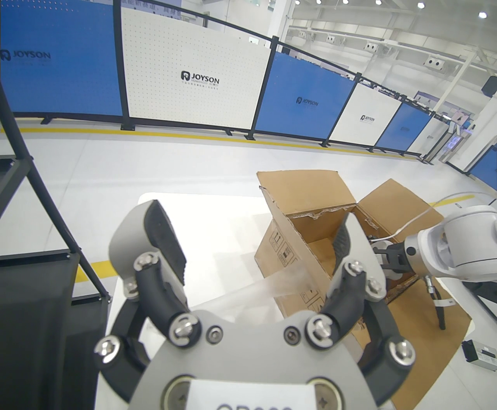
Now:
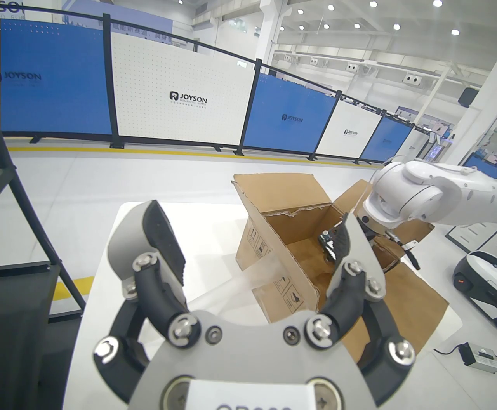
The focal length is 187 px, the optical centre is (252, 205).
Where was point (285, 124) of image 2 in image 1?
[300, 107]
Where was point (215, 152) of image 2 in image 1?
[226, 136]
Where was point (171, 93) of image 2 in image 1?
[183, 73]
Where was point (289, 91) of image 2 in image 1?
[306, 72]
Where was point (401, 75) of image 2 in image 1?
[422, 58]
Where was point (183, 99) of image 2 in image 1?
[195, 80]
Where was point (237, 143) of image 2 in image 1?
[249, 127]
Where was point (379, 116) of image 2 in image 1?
[398, 102]
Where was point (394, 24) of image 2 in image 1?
[418, 2]
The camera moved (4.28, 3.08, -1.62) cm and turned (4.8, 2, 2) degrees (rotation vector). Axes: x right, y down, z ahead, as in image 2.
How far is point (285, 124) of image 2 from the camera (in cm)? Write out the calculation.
Same point in image 1: (300, 107)
Lens distortion: small
Without the rotation = (300, 107) rotated by (-4.8, -2, -2) degrees = (288, 125)
Parallax in x = 288 - 285 = 3 px, too small to triangulate
Estimated depth: about 274.6 cm
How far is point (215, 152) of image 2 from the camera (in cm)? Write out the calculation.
Same point in image 1: (226, 136)
Lens distortion: small
Without the rotation = (226, 136) rotated by (-4.8, -2, -2) degrees = (218, 154)
Parallax in x = 218 - 215 = 3 px, too small to triangulate
Estimated depth: about 259.9 cm
